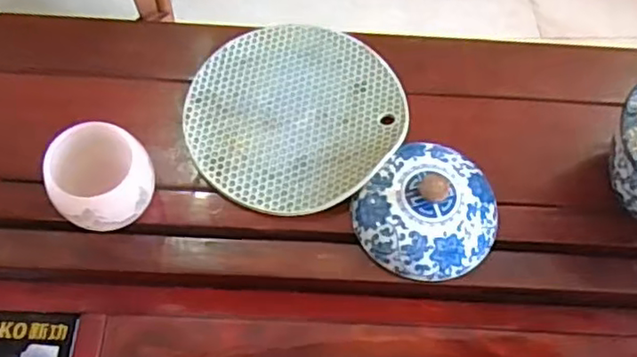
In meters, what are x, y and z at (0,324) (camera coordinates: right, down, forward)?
(-0.211, 0.097, 0.416)

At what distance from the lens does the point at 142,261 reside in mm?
417

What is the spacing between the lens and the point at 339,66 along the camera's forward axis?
49.0cm

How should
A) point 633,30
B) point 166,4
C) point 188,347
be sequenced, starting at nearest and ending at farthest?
1. point 188,347
2. point 166,4
3. point 633,30

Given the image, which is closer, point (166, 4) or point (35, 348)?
point (35, 348)

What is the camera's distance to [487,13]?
149.7 cm

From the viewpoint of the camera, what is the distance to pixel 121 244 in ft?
1.366

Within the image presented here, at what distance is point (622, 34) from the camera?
1.417m

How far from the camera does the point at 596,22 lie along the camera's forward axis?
143.3 centimetres

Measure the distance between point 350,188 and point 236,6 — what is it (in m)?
1.172

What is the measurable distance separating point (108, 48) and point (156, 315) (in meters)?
0.220

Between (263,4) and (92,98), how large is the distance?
1.079m

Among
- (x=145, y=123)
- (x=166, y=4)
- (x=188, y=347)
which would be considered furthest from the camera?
(x=166, y=4)

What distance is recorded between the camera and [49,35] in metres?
0.486

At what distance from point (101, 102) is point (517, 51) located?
0.345 m

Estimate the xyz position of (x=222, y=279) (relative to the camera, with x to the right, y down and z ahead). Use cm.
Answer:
(-6.5, 6.9, 43.0)

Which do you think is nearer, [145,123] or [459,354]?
[459,354]

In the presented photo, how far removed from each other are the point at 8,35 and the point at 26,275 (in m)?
0.182

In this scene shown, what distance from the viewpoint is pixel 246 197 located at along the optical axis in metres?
0.431

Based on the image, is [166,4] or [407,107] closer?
[407,107]

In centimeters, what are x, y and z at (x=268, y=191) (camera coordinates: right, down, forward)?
(-3.5, 0.9, 43.5)

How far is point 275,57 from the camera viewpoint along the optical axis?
19.26 inches

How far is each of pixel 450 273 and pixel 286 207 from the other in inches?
4.62
